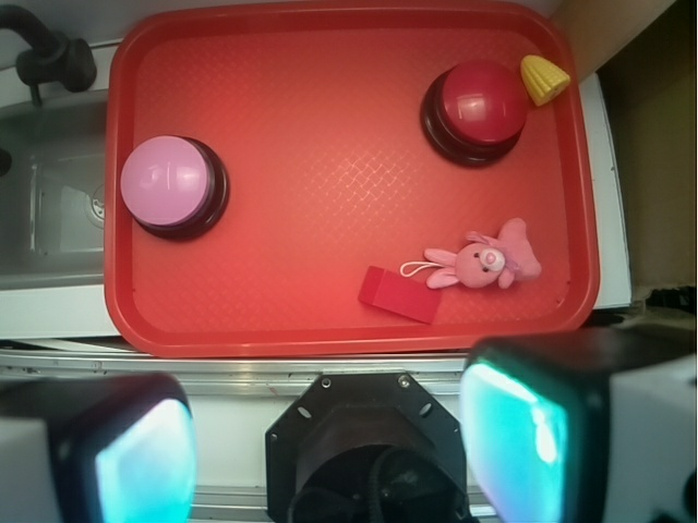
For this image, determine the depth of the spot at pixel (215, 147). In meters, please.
About 0.30 meters
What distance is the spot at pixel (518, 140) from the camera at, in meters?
About 0.29 meters
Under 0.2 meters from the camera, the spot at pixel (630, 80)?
No
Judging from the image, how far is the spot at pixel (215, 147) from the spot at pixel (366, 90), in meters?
About 0.14 meters
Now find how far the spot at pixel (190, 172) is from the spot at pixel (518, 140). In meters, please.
About 0.27 meters
